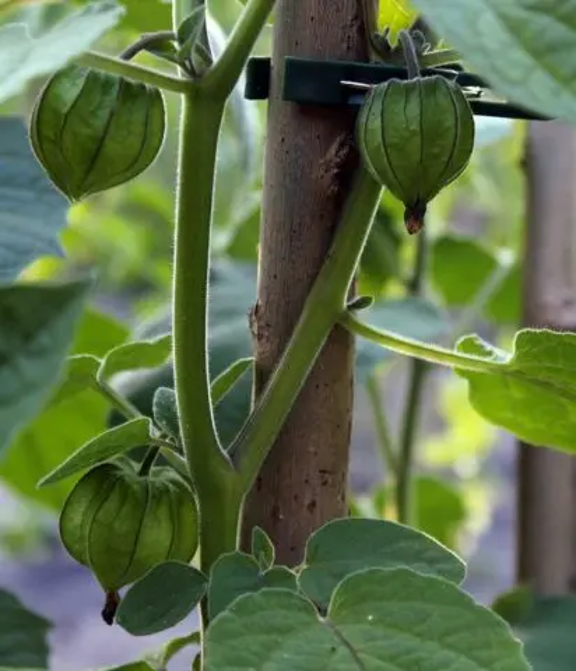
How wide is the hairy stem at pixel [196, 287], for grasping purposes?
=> 0.9cm
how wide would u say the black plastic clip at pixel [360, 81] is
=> 1.1cm
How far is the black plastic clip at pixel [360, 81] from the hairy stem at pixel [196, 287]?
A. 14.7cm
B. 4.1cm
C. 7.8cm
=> C.
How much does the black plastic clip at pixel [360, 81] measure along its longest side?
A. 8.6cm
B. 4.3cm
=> A.
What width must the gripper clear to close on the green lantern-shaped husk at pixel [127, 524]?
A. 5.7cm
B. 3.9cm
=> B.
